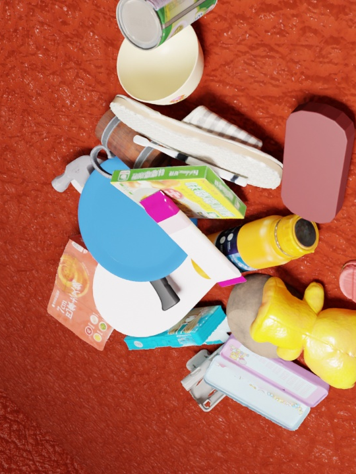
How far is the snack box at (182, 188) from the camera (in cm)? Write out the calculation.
Opposite edges: (112, 172), (244, 217)
Actual size: about 21.1 cm
Size in pixels = sqrt((244 - 112)^2 + (217 - 172)^2) = 139 px
Focal length: about 600 px
Depth = focal length * actual size / size in pixels = 600 * 21.1 / 139 = 91.1 cm
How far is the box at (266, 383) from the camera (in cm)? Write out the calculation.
Opposite edges: (221, 346), (320, 402)
Actual size: about 21.8 cm
Size in pixels = sqrt((320 - 221)^2 + (402 - 346)^2) = 114 px
Depth = focal length * actual size / size in pixels = 600 * 21.8 / 114 = 114.7 cm
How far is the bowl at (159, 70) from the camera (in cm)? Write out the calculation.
Opposite edges: (116, 65), (203, 65)
Actual size: about 11.7 cm
Size in pixels = 203 - 116 = 87 px
Depth = focal length * actual size / size in pixels = 600 * 11.7 / 87 = 80.7 cm
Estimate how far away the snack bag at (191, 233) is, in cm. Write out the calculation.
Opposite edges: (149, 195), (234, 285)
Actual size: about 19.2 cm
Size in pixels = sqrt((234 - 149)^2 + (285 - 195)^2) = 124 px
Depth = focal length * actual size / size in pixels = 600 * 19.2 / 124 = 92.9 cm
